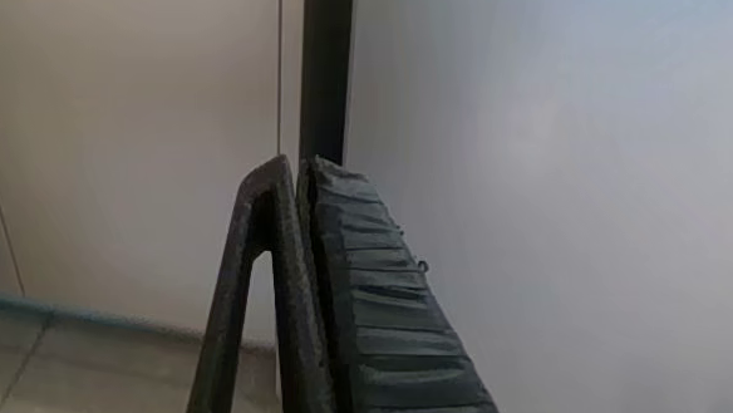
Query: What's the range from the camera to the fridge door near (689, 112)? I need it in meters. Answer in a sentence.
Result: The camera sees the fridge door near (689, 112) at a depth of 0.566 m.
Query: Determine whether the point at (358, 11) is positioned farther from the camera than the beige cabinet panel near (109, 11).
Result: no
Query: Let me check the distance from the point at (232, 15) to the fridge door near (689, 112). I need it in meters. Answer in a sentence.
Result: In the real scene, the point at (232, 15) and the fridge door near (689, 112) are separated by 0.342 m, point to point.
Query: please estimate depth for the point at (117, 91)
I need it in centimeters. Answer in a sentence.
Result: From the lens, the point at (117, 91) is about 70.9 cm away.
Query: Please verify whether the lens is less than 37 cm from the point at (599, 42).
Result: no
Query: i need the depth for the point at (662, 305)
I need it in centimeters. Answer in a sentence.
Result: The point at (662, 305) has a depth from the camera of 67.6 cm.
